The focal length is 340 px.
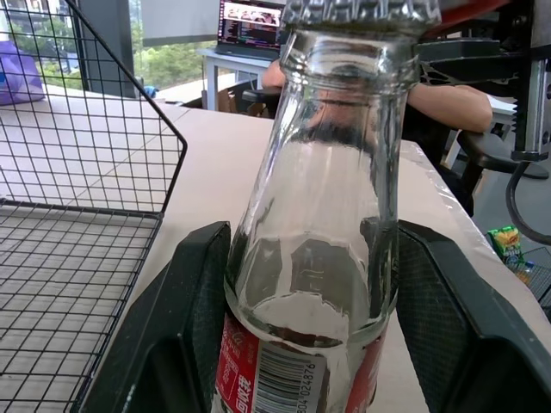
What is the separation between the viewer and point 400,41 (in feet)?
0.224

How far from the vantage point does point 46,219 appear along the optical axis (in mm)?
270

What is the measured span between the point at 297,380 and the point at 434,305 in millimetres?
38

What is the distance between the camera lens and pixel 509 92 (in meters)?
0.151

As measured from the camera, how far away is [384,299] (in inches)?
3.18

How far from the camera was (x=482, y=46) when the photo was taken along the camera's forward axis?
0.126m

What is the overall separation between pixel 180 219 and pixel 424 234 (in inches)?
9.25

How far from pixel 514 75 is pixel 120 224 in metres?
0.269

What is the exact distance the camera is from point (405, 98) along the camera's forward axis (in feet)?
0.255

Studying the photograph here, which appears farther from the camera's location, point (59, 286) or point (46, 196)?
point (46, 196)

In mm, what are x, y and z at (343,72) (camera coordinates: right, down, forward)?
(14, -28, 70)

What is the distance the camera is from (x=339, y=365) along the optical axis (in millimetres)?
82

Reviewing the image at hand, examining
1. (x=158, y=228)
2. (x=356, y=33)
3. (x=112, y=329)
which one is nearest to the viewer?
(x=356, y=33)

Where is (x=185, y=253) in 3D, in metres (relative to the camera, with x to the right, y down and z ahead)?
(-0.021, 0.011, 0.079)

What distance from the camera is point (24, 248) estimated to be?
0.783ft

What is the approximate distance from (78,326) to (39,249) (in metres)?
0.085

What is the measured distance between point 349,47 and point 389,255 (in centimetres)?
4.7

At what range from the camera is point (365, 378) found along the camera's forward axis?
88 millimetres

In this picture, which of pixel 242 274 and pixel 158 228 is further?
pixel 158 228

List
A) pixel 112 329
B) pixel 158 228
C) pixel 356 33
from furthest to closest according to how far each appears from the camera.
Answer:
1. pixel 158 228
2. pixel 112 329
3. pixel 356 33

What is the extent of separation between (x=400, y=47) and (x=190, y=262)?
0.063m

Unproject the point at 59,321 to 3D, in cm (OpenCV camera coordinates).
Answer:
(-12.2, 6.4, 19.0)

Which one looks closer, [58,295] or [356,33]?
[356,33]
